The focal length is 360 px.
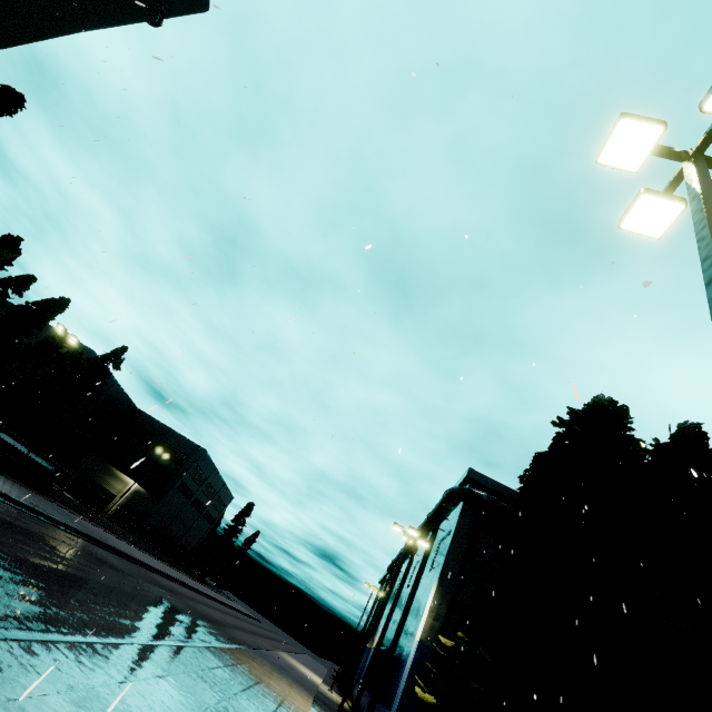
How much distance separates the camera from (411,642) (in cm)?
2328

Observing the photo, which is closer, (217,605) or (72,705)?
(72,705)

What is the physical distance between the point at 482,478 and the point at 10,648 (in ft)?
80.2

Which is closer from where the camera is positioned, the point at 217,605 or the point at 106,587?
the point at 106,587

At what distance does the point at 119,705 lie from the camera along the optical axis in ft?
19.6

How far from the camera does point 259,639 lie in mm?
39156

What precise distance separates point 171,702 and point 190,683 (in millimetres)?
2395

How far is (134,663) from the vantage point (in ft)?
26.5

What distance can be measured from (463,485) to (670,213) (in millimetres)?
23641

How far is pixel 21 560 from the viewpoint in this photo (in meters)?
10.7

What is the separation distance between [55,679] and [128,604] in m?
11.3

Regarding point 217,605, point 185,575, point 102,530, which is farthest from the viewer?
point 185,575

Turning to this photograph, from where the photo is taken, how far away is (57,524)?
20.1 m

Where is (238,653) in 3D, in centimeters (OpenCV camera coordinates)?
(-624, 1582, 1892)

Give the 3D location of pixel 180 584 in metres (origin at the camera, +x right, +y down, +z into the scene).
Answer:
(-17.69, 23.08, 35.94)

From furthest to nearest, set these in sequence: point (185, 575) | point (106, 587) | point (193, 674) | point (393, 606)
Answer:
point (185, 575)
point (393, 606)
point (106, 587)
point (193, 674)

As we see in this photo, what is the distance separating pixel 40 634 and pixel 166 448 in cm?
6096

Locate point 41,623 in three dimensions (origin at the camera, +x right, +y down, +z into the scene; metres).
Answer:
(-6.79, 5.78, 7.69)

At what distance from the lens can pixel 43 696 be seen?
4867mm

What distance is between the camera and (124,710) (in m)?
5.93

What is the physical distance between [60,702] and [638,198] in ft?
38.1

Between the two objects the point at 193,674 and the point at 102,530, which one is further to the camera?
the point at 102,530

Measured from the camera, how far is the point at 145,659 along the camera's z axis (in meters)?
8.83
